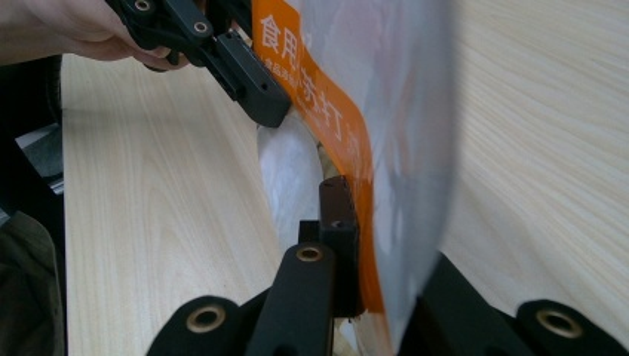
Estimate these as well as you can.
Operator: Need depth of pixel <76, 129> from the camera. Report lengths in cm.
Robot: I'd estimate 31.1 centimetres.
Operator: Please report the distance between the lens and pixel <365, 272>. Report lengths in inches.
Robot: The depth is 3.1 inches.
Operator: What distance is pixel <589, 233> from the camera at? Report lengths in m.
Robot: Its depth is about 0.176 metres.
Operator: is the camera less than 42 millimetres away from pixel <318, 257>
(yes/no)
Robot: No
